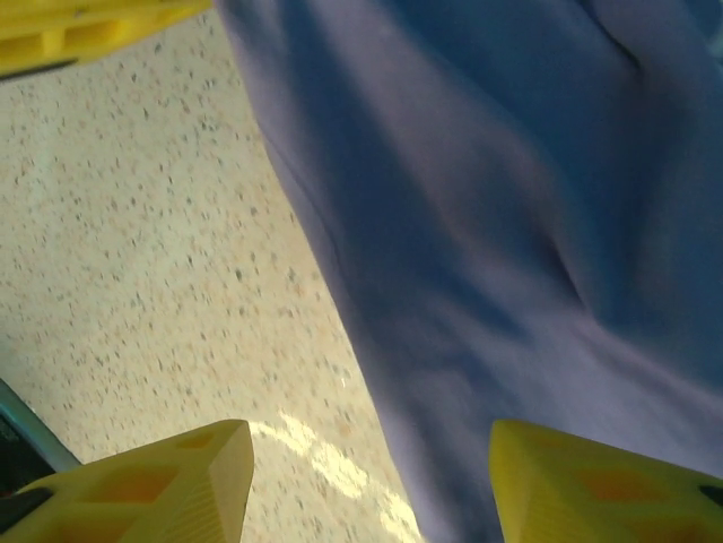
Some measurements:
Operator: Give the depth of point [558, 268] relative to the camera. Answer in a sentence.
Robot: By my estimate, point [558, 268] is 127 mm from the camera.
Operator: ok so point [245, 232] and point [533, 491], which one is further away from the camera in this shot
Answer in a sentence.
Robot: In this photo, of point [245, 232] and point [533, 491], the more distant one is point [245, 232].
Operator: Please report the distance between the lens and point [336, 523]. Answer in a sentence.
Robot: The range from the camera to point [336, 523] is 193 mm.
